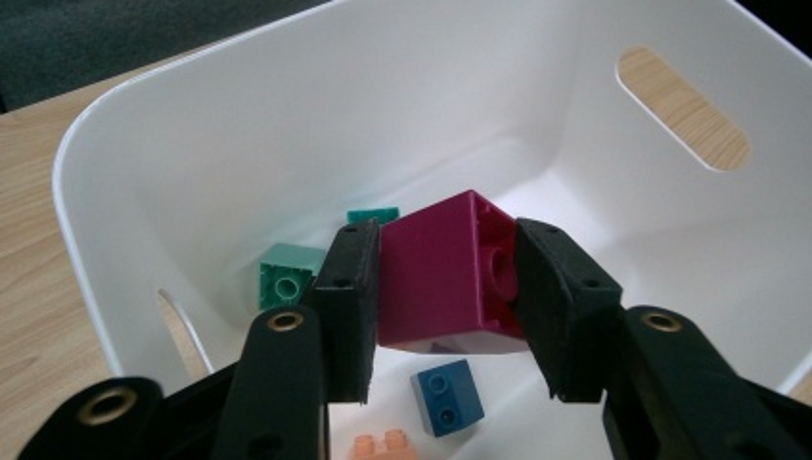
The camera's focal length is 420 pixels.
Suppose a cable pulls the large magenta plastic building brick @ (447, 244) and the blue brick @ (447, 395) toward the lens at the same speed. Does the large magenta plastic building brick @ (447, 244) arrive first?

yes

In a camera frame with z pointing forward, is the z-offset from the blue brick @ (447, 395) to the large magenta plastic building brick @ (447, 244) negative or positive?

negative

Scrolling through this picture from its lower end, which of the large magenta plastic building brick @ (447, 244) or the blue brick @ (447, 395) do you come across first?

the blue brick

